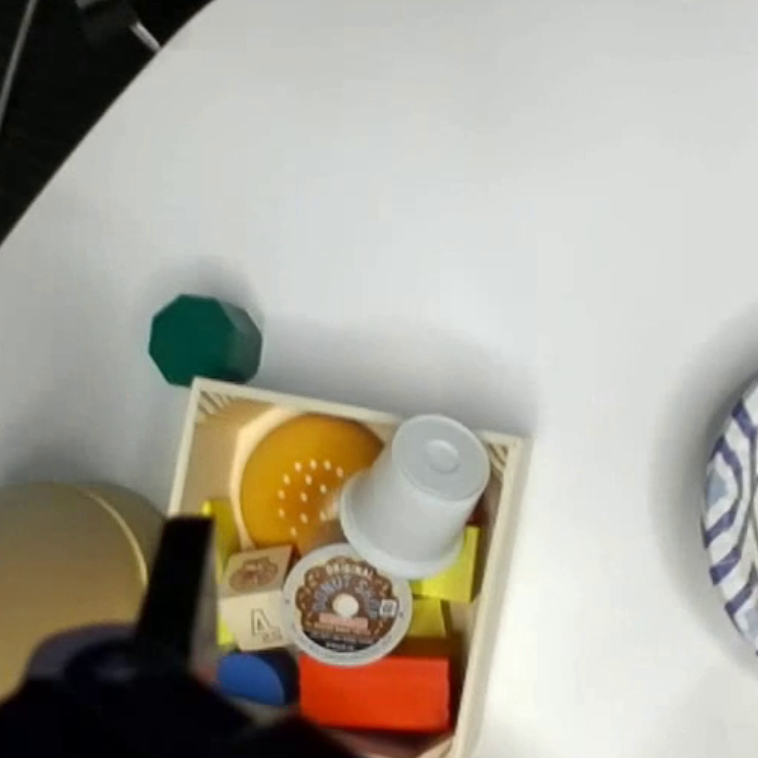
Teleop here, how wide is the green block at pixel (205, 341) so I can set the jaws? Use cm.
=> 3.4 cm
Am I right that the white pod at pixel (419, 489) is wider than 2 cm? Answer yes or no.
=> yes
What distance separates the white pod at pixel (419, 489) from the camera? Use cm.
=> 39.2 cm
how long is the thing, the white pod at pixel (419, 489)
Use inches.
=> 2.4 in
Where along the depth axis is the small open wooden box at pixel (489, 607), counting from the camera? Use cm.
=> 43.0 cm
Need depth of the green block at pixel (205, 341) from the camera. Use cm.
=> 44.9 cm
